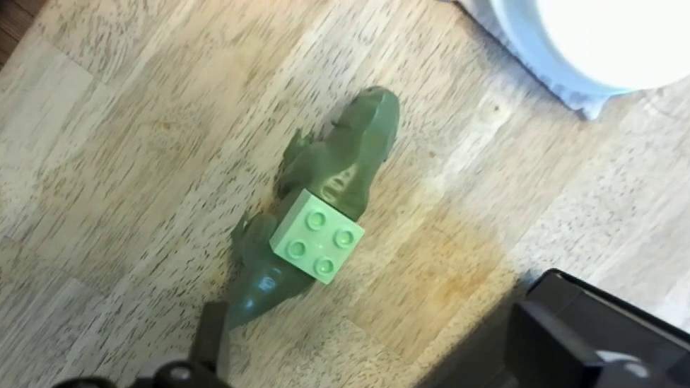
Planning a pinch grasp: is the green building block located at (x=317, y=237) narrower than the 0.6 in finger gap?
No
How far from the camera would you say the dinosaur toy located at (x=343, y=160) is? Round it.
The dinosaur toy located at (x=343, y=160) sits about 0.25 m away.
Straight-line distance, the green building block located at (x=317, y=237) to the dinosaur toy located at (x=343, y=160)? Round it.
The distance is about 0.04 m.
